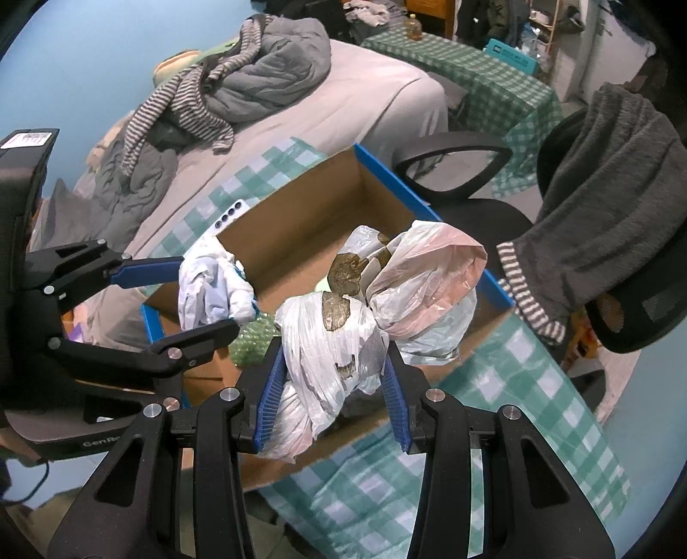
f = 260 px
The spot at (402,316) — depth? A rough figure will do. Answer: It's roughly 10 centimetres from the lens.
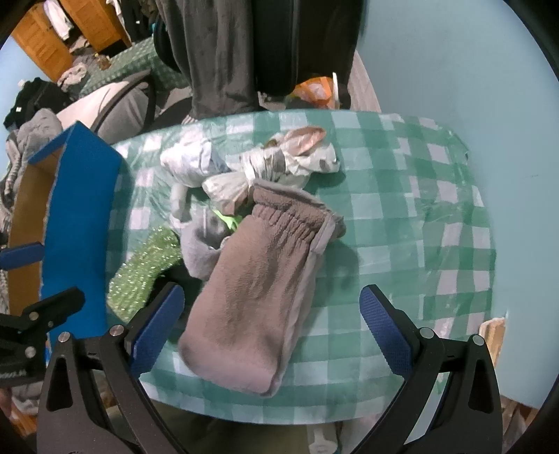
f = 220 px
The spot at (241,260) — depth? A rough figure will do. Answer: It's roughly 16 centimetres from the lens.
